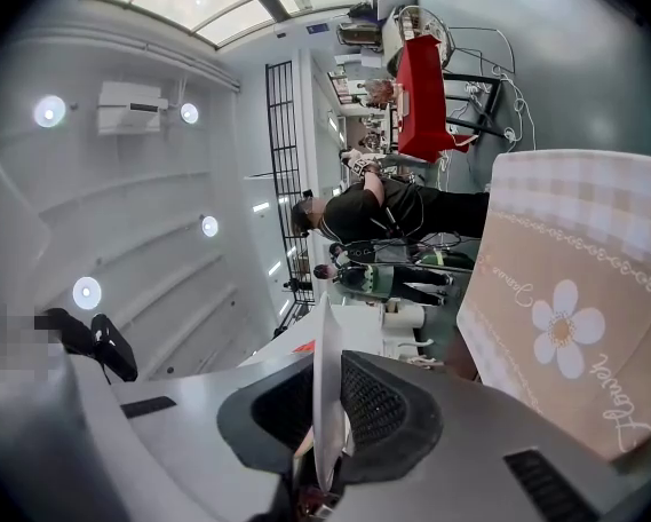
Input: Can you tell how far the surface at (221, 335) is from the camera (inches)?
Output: 221.2
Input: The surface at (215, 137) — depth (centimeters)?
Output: 432.7
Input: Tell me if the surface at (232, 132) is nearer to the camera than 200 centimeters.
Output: nope
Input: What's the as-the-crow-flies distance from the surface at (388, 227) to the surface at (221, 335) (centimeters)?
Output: 698.4
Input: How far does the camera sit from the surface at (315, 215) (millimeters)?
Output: 1095
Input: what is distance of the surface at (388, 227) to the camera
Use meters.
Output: 0.893
